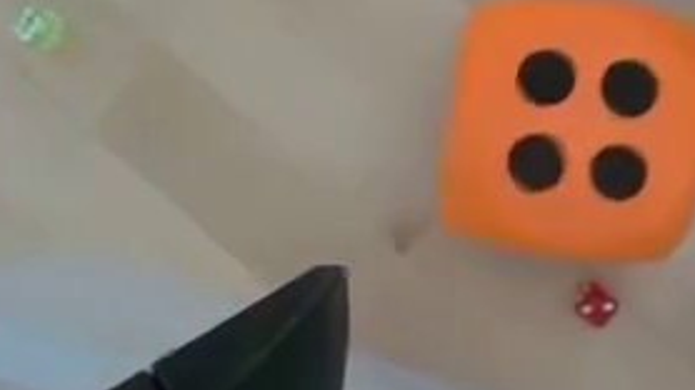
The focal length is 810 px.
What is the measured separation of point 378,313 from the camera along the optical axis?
334mm

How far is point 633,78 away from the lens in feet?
0.767

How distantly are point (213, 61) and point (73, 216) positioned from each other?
3.39 inches

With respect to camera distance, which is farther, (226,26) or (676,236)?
(226,26)

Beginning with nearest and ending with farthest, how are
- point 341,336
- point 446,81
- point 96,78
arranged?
point 341,336 → point 446,81 → point 96,78

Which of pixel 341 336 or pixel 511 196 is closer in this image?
pixel 341 336

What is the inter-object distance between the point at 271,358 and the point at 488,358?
0.259m

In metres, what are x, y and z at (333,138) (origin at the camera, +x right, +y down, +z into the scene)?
(-0.004, -0.023, 0.332)

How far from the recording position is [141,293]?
353mm

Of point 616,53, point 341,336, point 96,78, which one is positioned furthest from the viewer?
point 96,78

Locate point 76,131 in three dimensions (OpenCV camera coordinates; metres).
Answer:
(-0.107, -0.026, 0.353)

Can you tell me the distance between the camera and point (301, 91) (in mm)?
334

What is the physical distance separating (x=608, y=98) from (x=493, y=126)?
0.117 feet

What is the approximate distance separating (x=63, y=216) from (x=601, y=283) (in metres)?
0.220

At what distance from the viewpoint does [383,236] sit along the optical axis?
33.1 cm

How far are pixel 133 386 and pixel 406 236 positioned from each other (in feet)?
0.841

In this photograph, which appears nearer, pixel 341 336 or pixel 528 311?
pixel 341 336

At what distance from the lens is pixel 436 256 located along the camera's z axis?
1.076 ft

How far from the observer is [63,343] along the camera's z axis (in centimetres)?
36.2

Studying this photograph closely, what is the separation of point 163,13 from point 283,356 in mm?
281

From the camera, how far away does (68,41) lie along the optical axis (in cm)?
35.1

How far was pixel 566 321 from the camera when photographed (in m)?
0.320

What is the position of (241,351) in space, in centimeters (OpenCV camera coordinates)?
(-1.0, 1.5, 8.2)
